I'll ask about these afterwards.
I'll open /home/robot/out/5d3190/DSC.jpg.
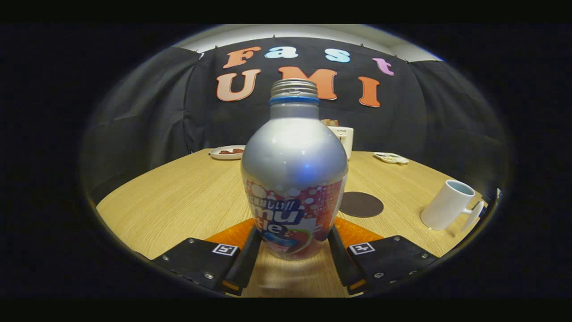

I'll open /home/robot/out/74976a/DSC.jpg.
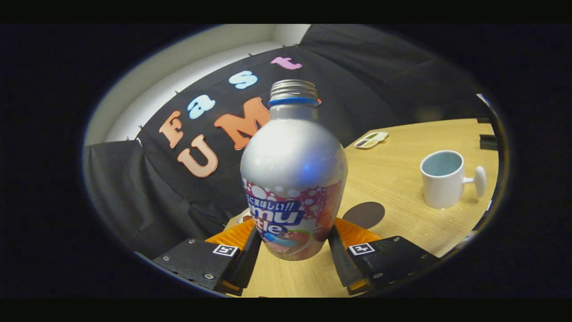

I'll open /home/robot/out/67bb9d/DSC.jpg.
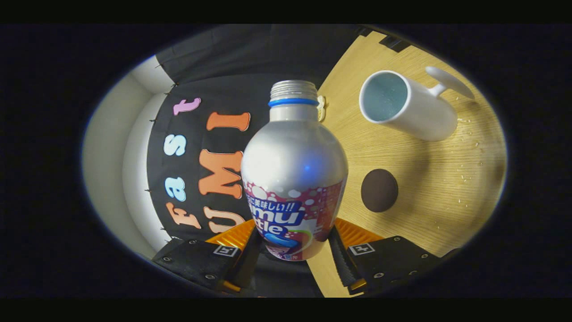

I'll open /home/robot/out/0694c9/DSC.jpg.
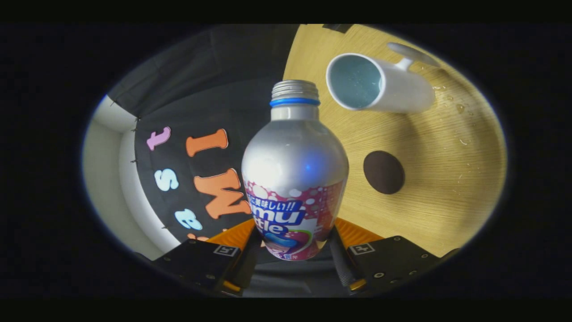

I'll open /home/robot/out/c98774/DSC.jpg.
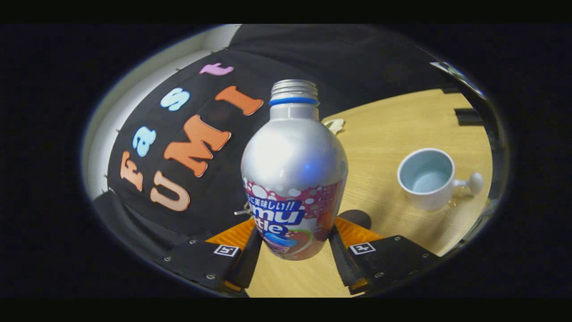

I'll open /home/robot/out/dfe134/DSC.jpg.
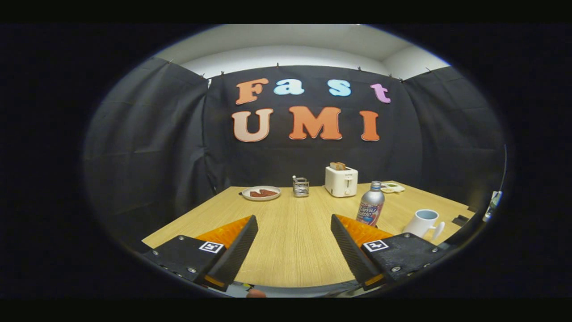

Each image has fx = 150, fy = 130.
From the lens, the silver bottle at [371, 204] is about 31.2 centimeters away.
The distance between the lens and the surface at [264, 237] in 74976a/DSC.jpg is 10.0 centimeters.
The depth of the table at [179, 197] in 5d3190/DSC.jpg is 22.5 centimeters.
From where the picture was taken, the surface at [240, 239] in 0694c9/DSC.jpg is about 8.5 centimeters away.
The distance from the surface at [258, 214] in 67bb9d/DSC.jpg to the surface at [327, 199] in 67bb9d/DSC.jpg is 4.5 centimeters.
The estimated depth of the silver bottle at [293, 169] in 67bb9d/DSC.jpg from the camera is 7.0 centimeters.
